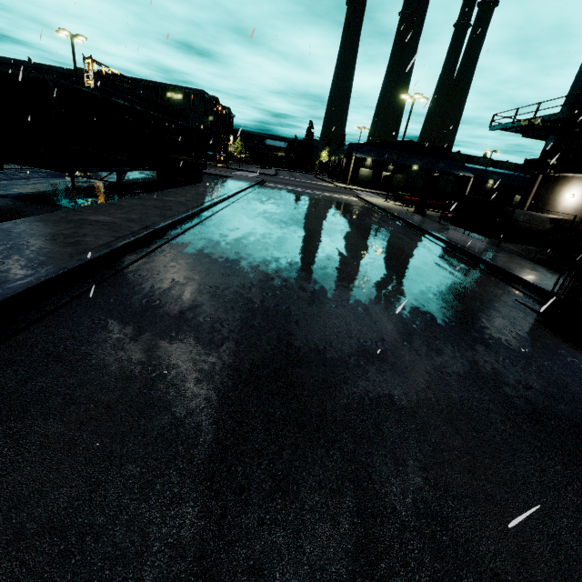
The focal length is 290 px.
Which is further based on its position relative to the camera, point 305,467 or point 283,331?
point 283,331

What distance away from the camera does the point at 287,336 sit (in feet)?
15.1

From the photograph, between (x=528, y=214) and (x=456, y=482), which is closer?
(x=456, y=482)

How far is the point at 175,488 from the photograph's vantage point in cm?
232

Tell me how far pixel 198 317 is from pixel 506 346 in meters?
5.65

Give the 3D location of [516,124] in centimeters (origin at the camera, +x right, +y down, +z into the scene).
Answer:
(1702, -1257, 2192)

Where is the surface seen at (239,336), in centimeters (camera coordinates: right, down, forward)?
(-78, 69, 440)

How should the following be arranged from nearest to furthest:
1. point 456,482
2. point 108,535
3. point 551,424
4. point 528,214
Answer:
point 108,535 → point 456,482 → point 551,424 → point 528,214

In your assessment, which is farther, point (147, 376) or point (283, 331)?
point (283, 331)

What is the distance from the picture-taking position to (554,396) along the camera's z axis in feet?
14.0

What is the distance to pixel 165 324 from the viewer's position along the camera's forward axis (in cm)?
440

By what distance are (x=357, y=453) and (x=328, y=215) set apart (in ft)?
51.9

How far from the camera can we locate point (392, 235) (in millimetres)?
14789

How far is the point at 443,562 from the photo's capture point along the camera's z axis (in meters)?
2.15

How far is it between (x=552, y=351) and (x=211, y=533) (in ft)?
21.8

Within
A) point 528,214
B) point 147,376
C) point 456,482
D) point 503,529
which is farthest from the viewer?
point 528,214

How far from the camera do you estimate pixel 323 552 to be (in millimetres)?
2092

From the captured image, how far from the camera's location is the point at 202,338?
421cm

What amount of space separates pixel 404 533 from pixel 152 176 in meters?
26.5

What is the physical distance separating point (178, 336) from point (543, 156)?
99.8ft

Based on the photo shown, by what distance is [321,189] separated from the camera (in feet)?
126

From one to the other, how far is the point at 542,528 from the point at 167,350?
4208 millimetres

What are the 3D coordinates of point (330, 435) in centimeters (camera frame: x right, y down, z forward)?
(41, 150, 303)
